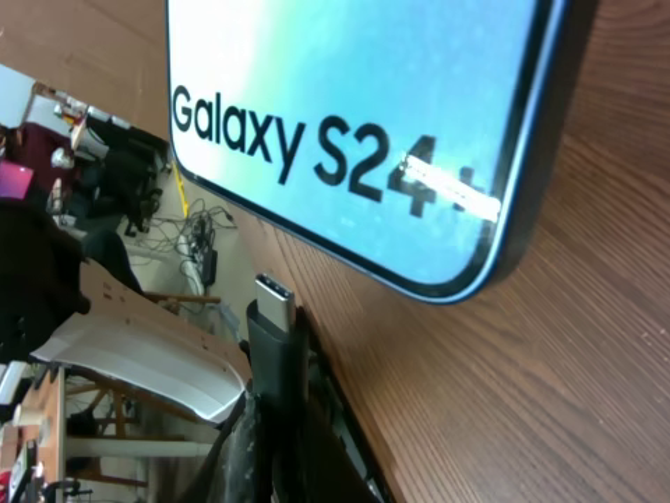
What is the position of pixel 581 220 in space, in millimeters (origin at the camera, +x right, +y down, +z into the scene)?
(211, -27, 410)

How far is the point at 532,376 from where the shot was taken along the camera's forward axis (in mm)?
403

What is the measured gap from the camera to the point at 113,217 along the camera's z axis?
10.778 feet

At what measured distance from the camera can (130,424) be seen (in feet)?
7.184

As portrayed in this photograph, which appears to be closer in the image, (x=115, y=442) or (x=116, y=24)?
(x=116, y=24)

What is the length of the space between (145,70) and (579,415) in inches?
30.32

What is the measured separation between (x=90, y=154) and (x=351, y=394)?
131.43 inches

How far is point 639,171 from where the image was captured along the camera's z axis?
38.9 centimetres

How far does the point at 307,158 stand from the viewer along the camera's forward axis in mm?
63

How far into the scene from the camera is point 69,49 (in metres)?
0.676

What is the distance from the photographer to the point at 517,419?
0.401 meters

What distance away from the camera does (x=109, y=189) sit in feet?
10.685

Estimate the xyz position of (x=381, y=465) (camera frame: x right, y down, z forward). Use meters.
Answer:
(0.048, 0.225, 0.481)

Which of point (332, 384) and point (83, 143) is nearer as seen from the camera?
point (332, 384)

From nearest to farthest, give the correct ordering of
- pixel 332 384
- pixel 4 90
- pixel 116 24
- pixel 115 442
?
pixel 332 384 → pixel 116 24 → pixel 115 442 → pixel 4 90

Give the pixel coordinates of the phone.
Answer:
[380,127]

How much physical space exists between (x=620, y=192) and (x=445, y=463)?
0.927 feet

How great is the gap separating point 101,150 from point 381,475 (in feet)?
11.196
